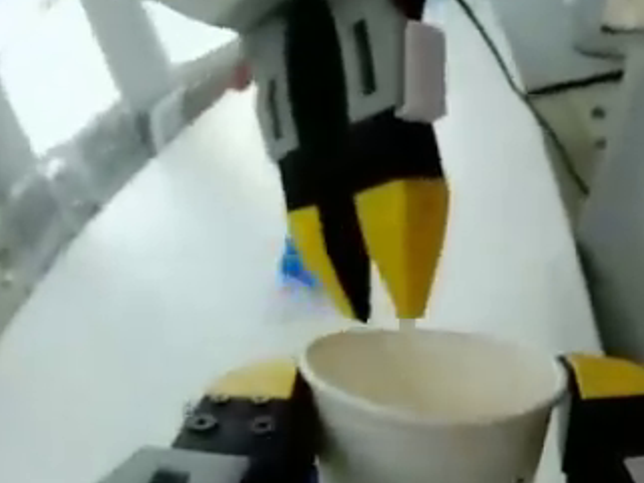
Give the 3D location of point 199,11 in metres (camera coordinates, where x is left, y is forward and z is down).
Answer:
(0.053, 0.144, -0.085)

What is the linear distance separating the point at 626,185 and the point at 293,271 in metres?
0.33

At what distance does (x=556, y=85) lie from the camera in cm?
204.3

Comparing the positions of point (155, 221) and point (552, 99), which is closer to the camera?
point (155, 221)

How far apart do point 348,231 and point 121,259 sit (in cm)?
77.7

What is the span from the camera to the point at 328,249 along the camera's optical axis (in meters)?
0.17

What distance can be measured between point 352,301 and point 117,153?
2778 millimetres

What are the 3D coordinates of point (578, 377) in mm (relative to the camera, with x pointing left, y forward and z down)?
(-60, 87, 36)

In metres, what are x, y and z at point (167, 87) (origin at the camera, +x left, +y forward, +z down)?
(1.208, 2.892, -1.076)

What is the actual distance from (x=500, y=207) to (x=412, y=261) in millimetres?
348

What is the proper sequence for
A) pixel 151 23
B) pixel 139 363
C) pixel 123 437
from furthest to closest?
1. pixel 151 23
2. pixel 139 363
3. pixel 123 437

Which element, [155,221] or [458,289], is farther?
[155,221]

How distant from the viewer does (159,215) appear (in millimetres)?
916

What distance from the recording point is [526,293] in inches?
13.13

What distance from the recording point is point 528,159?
1.566ft

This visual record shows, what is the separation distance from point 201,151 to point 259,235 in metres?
0.65

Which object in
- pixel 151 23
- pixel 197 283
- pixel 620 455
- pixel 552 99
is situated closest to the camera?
pixel 620 455

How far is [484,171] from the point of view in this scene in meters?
0.50

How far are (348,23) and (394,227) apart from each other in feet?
0.23

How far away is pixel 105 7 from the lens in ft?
8.52

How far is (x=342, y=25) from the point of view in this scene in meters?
0.13

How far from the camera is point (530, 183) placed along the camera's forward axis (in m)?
0.44

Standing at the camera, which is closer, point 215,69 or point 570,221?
point 570,221
